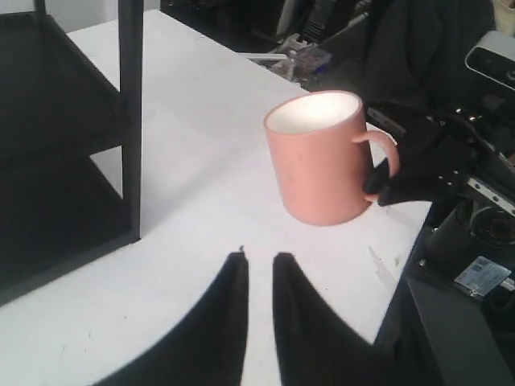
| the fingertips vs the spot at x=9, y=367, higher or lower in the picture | Higher |
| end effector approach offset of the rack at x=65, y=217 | 33.0 cm |
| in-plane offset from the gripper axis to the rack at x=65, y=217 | Left: 23.0 cm; down: 14.4 cm |
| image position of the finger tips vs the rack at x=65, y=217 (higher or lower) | Lower |
